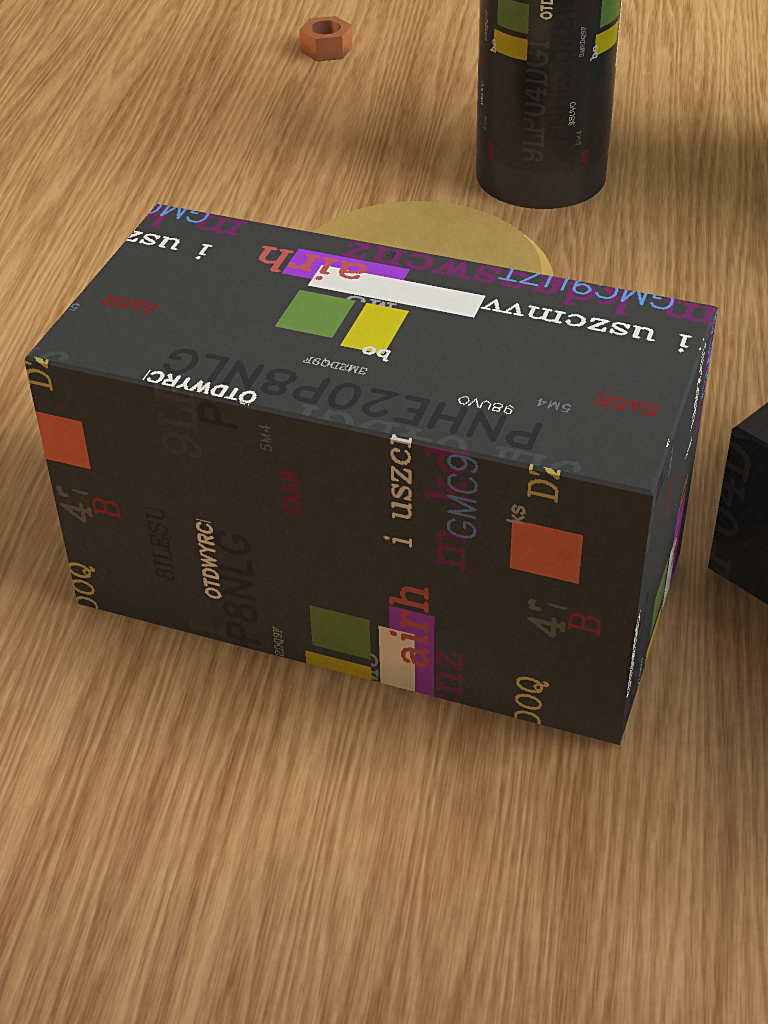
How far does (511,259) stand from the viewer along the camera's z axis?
0.479m

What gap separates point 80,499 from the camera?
39.3cm

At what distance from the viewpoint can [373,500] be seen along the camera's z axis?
0.357m

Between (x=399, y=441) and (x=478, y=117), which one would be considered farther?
(x=478, y=117)

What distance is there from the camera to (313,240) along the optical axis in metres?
0.399

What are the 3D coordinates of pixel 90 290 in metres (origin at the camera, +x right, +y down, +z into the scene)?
(-0.072, -0.055, 0.385)

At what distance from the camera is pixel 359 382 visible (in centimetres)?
35.6

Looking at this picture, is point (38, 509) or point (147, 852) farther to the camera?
point (38, 509)

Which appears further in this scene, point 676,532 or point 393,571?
point 676,532

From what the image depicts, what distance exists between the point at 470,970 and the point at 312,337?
0.148 m

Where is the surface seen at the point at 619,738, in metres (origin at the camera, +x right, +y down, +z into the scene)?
(0.058, 0.055, 0.382)

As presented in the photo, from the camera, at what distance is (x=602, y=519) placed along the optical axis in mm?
336

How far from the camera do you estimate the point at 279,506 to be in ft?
1.211

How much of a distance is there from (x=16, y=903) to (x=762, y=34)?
19.21 inches

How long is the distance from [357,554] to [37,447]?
0.144 meters

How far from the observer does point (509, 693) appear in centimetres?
38.5

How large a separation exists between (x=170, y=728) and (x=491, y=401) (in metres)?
0.118

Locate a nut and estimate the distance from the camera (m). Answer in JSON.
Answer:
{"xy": [326, 38], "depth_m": 0.644}
